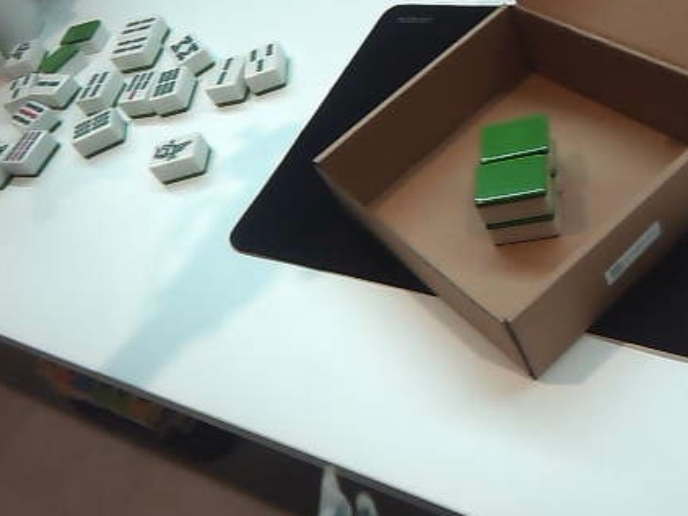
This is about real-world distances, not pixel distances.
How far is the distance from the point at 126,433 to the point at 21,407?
1.029 ft

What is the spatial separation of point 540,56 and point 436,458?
29.8 cm

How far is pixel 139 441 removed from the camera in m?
1.480

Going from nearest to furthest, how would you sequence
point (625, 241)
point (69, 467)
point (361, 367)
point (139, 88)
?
point (625, 241), point (361, 367), point (139, 88), point (69, 467)

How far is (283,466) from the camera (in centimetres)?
131.3

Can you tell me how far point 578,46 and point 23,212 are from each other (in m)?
0.529

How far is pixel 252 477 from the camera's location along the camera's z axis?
1326mm

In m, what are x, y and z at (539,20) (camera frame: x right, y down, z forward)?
(0.134, -0.164, 0.494)

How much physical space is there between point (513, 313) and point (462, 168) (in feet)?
0.598

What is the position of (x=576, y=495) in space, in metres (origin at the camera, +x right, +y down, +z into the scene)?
(0.115, 0.117, 0.361)

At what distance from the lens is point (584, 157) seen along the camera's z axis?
47.9cm

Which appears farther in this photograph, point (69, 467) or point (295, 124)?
point (69, 467)

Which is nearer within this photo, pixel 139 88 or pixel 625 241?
pixel 625 241

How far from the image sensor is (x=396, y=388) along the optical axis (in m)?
0.443

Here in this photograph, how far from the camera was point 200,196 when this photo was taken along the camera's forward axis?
2.084 ft

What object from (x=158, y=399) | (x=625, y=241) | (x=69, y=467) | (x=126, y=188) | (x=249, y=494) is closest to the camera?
(x=625, y=241)

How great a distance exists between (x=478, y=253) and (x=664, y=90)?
151 millimetres

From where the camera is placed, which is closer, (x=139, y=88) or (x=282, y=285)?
(x=282, y=285)

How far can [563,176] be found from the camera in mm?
478

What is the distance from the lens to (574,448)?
37.5cm

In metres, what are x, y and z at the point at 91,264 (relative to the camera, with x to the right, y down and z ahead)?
(-0.207, 0.005, 0.638)

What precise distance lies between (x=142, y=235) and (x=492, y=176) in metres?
0.322

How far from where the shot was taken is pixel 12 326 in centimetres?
63.1
